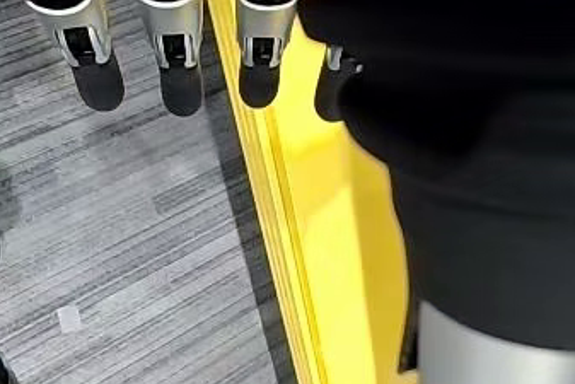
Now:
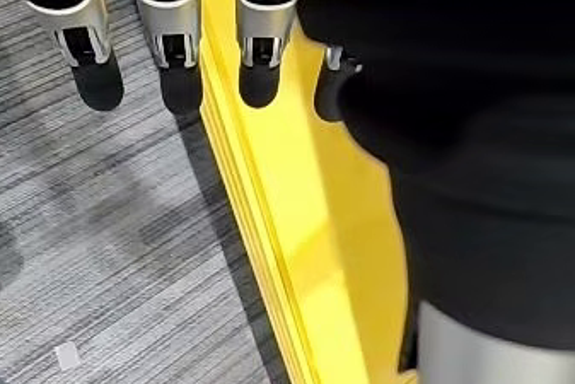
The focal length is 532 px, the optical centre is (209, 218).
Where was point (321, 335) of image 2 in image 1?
[331, 324]
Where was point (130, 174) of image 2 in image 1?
[147, 139]
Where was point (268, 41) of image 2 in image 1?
on the gripper
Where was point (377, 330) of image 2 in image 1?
[392, 325]
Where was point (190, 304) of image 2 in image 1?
[198, 280]
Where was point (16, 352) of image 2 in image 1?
[17, 309]
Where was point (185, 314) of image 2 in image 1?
[192, 290]
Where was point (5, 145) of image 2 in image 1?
[21, 95]
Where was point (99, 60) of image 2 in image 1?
on the gripper
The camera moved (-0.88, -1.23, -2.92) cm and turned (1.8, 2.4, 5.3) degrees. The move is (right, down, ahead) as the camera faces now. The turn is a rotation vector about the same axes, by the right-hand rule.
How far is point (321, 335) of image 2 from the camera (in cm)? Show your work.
Match in image 1: (331, 324)
Lens distortion: small
Corrected for the turn = (331, 324) rotated by (-1.8, -2.4, -5.3) degrees = (318, 330)
Disparity in y = 330 - 335 = -5 px, too small to triangulate
Depth by eye: about 62.5 cm
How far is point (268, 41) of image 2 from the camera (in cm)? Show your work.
Match in image 1: it moves with the camera, so can't triangulate
Depth by eye: about 16.8 cm
